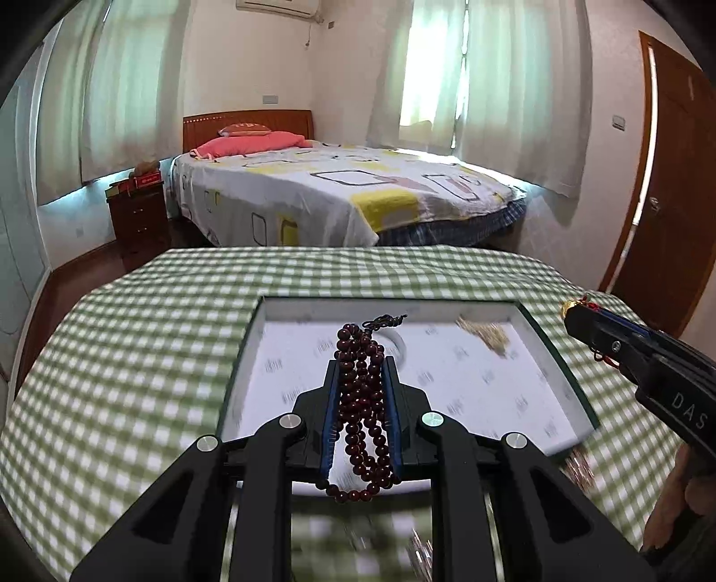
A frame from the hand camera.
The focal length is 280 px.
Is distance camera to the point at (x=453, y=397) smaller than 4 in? No.
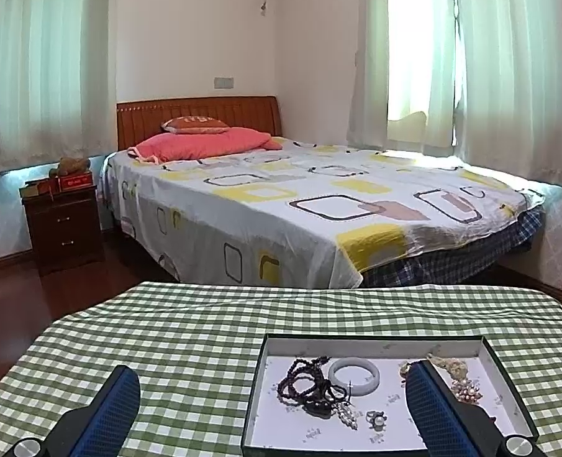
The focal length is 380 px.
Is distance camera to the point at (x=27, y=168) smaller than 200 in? Yes.
